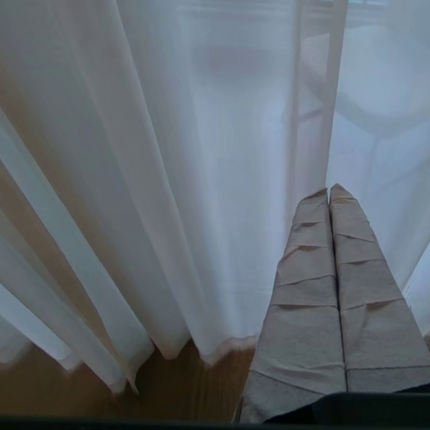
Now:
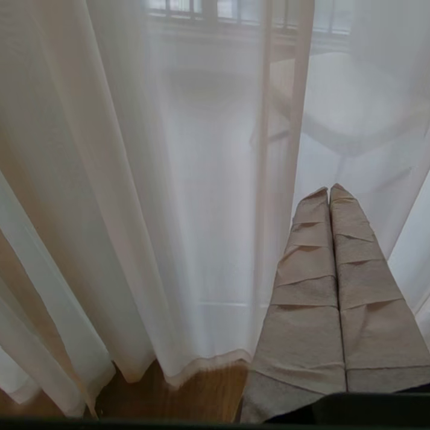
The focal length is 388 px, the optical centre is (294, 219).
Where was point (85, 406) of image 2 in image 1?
[126, 381]
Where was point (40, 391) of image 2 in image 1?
[84, 365]
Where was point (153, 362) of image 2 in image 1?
[189, 341]
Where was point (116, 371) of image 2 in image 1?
[154, 349]
